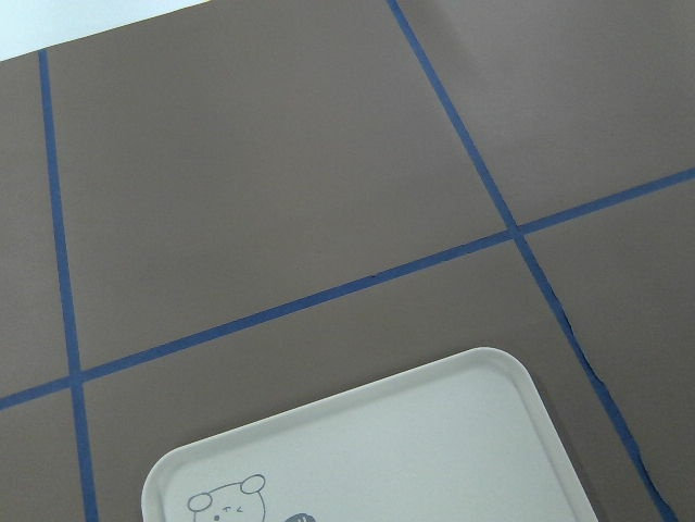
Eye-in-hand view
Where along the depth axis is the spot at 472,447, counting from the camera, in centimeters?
38.2
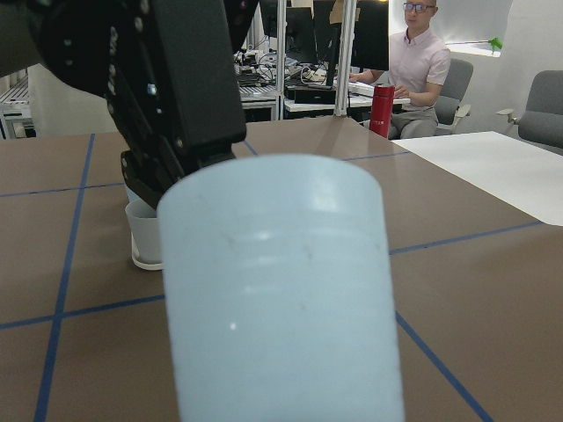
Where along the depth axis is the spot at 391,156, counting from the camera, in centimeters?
104.4
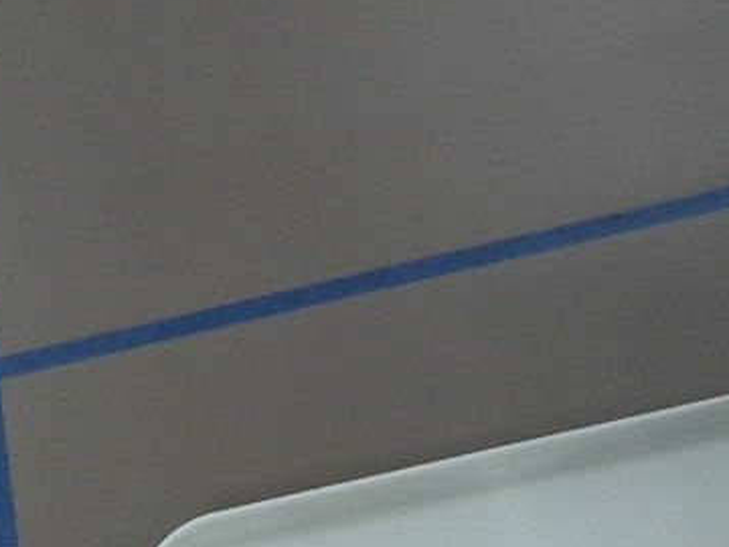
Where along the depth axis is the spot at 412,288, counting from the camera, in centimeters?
37.9
